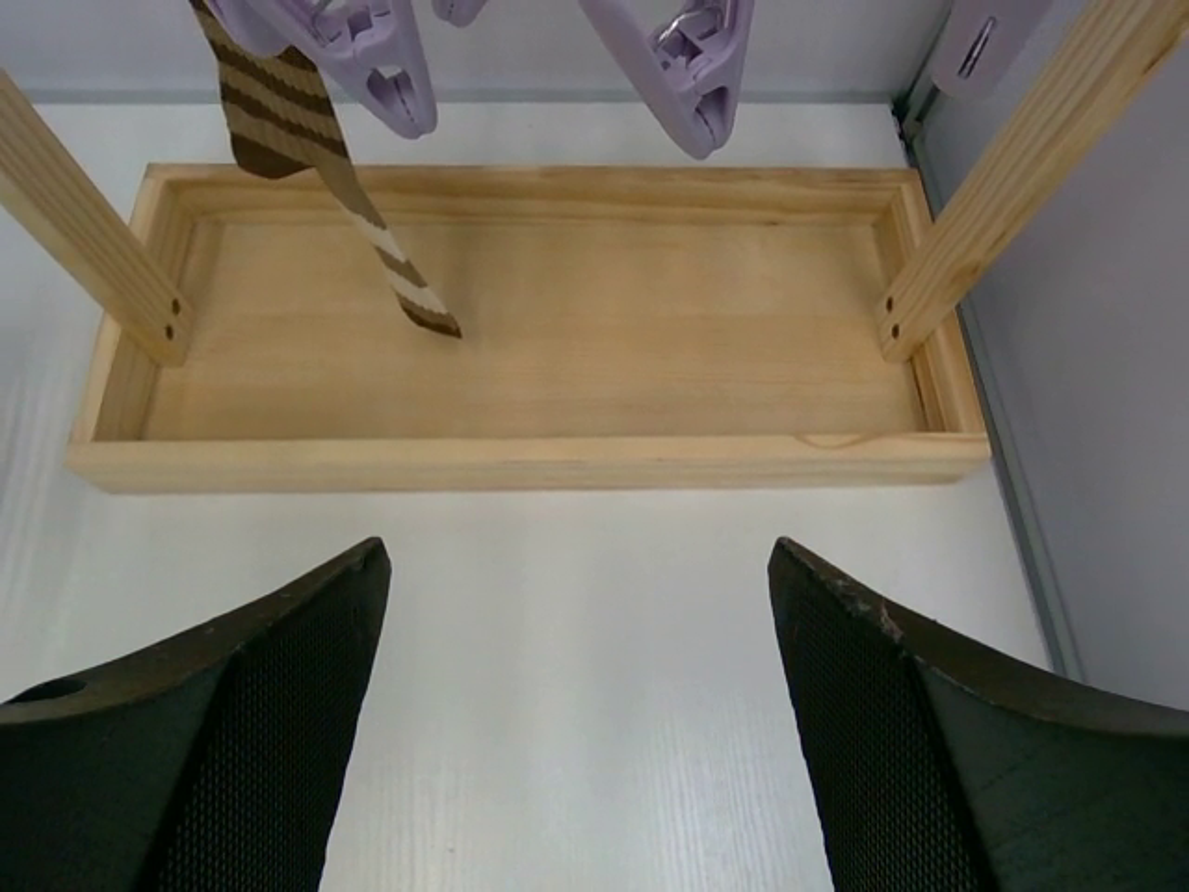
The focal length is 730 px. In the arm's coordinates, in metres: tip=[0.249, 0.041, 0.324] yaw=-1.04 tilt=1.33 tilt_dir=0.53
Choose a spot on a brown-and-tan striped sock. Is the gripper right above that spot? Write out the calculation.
Brown-and-tan striped sock: at (279, 110)
Going straight down, the gripper lands at: (570, 722)
Gap right in the picture ~ -0.145 m
Gap up in the picture ~ 0.250 m
Picture right, in the arm's axes = (cos(yaw), sin(yaw)) = (cos(-1.04), sin(-1.04)) = (0.506, -0.862)
Picture up, in the arm's axes = (-sin(yaw), cos(yaw)) = (0.862, 0.506)
Move = gap right * picture right + gap up * picture up = -0.145 * (0.506, -0.862) + 0.250 * (0.862, 0.506) = (0.142, 0.251) m
New position = tip + move = (0.249, 0.041) + (0.142, 0.251) = (0.391, 0.292) m
Length of the move = sqrt(0.142**2 + 0.251**2) = 0.288 m
Lined up (within 0.02 m)? 0.288 >= 0.02, so no
